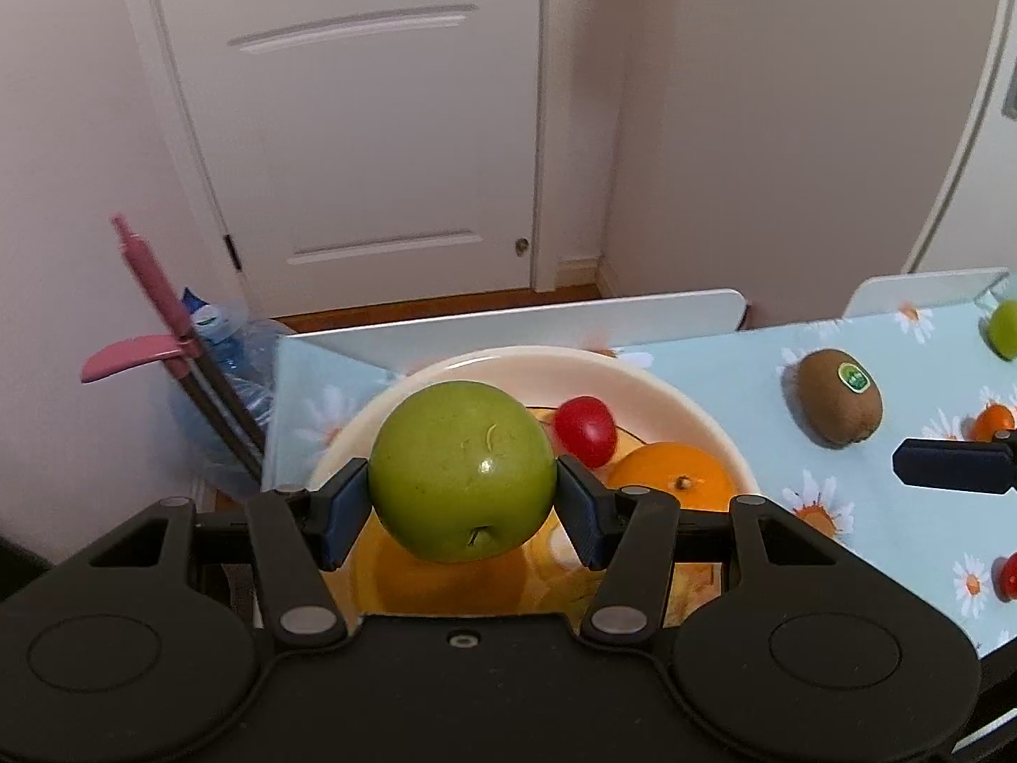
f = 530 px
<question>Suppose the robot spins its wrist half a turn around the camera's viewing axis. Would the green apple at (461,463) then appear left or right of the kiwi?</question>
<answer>Right</answer>
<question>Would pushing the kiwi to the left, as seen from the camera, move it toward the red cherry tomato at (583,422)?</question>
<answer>Yes</answer>
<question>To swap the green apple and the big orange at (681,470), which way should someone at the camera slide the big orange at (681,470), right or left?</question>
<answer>Left</answer>
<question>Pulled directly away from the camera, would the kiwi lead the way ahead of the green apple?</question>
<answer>Yes</answer>
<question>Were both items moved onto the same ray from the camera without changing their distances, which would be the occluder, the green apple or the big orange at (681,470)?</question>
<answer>The green apple</answer>
